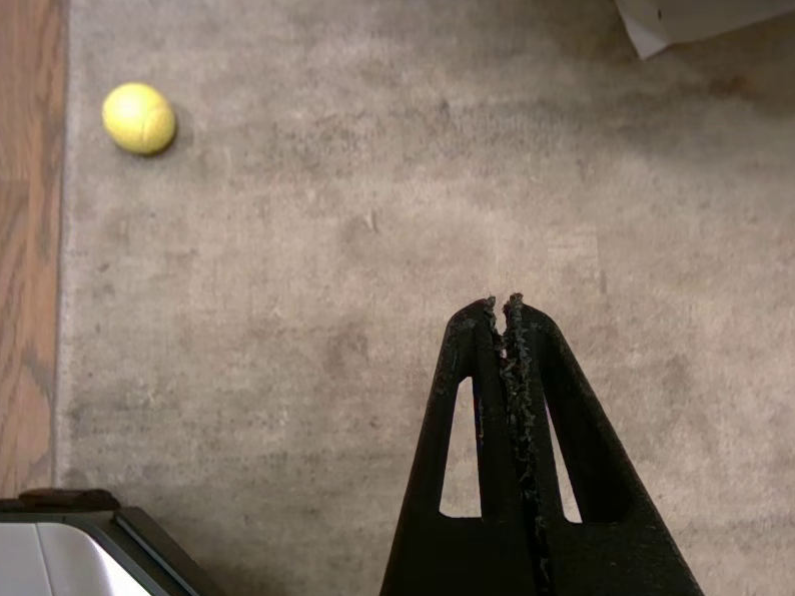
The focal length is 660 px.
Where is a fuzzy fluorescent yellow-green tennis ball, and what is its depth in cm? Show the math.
Pixel: (139, 121)
Opposite edges: (109, 133), (168, 104)
Size in pixels = √((168 − 109)² + (133 − 104)²) = 66 px
True size ≈ 6.2 cm
Depth = focal length × true size / size in pixels = 660 × 6.2 / 66 = 62.0 cm
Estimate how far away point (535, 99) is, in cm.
67.8
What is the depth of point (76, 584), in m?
0.354
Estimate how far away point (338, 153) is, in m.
0.666
